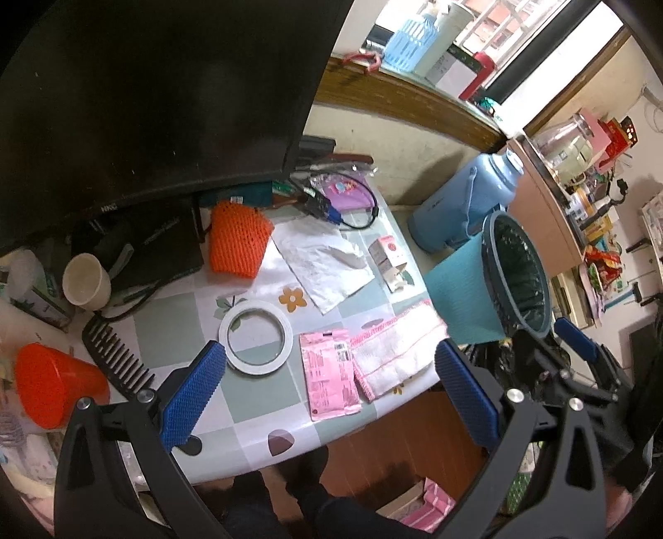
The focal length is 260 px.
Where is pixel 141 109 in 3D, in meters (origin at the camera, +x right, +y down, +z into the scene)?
(-0.179, -0.152, 0.155)

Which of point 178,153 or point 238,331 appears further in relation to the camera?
point 238,331

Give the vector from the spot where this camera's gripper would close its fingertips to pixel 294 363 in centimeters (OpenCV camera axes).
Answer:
(-5.0, 9.8, 21.5)

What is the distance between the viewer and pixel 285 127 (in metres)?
0.275

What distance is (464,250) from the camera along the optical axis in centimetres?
46.2

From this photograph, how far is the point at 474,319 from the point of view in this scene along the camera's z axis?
41.9 centimetres

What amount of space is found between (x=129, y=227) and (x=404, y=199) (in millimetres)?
783

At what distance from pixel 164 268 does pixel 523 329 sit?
40.7cm

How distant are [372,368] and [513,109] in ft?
2.910

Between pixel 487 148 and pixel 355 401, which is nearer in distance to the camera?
pixel 355 401

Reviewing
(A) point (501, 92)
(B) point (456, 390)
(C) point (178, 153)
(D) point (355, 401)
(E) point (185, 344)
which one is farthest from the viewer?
(A) point (501, 92)

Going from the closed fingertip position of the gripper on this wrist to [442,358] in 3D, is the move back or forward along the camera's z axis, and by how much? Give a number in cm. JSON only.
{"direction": "back", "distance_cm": 2.8}

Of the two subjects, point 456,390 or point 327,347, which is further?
point 327,347

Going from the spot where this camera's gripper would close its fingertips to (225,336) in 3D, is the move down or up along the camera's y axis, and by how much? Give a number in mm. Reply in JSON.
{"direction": "down", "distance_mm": 53}

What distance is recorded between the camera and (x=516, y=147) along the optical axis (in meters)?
0.521

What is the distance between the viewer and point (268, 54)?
182 millimetres

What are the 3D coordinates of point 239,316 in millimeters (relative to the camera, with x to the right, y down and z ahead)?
(-127, 65, 341)

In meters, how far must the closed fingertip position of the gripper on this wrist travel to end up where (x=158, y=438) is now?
0.097

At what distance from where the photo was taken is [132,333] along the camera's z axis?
268mm

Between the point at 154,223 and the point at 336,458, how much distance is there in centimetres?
114.4

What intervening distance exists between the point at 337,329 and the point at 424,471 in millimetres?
1316

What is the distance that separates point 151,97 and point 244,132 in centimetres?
12.0

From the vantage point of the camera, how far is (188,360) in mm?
289

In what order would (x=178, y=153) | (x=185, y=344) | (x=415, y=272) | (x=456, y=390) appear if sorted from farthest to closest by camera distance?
(x=415, y=272), (x=185, y=344), (x=178, y=153), (x=456, y=390)

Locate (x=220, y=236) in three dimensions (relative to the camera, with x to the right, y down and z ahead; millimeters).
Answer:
(-156, -48, 339)

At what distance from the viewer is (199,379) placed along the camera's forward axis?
85 mm

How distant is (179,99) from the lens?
0.572ft
